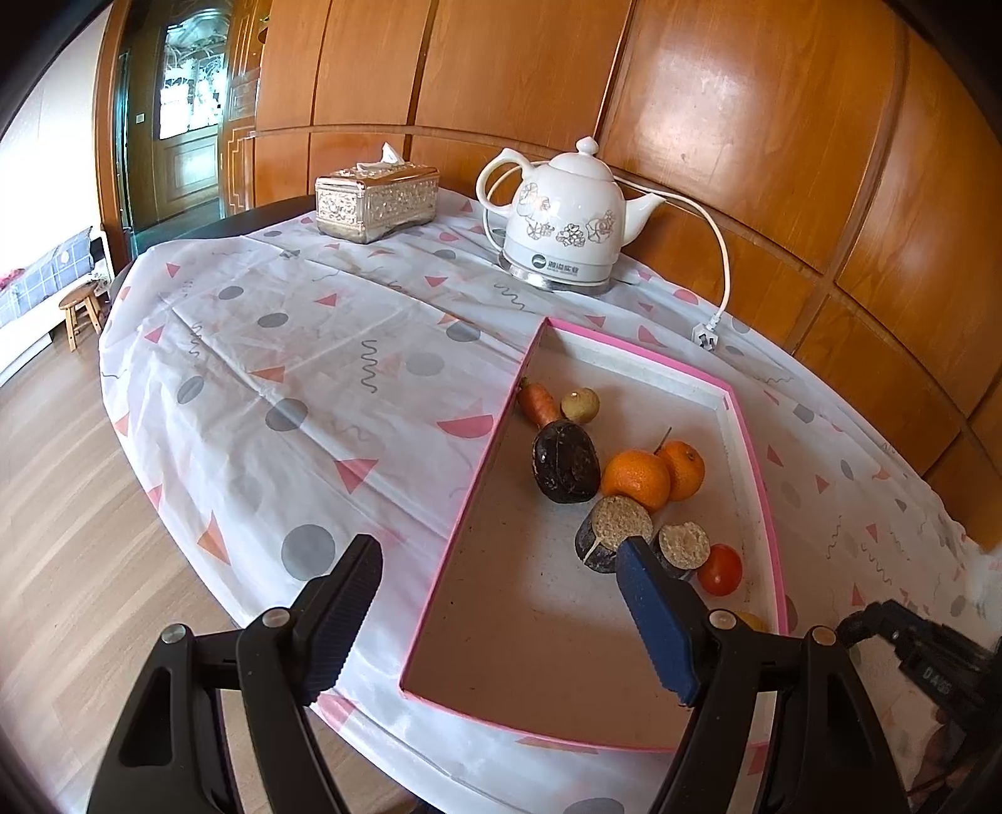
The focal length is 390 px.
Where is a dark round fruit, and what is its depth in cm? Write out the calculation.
Pixel: (565, 462)
Edges: (551, 422), (577, 502)
Span in pixels = √((577 - 551)² + (502 - 422)²) = 84 px
Physical span ≈ 4.6 cm
Distance = focal length · physical span / span in pixels = 390 · 4.6 / 84 = 21.4 cm
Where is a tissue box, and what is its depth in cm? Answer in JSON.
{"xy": [363, 201], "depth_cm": 42.4}
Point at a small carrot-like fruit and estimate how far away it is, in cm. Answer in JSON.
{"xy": [537, 402], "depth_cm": 25.1}
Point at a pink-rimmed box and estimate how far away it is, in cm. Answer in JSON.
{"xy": [526, 642], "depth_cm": 15.9}
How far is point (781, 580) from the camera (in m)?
0.168
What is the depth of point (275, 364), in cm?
26.2
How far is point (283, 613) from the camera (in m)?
0.069
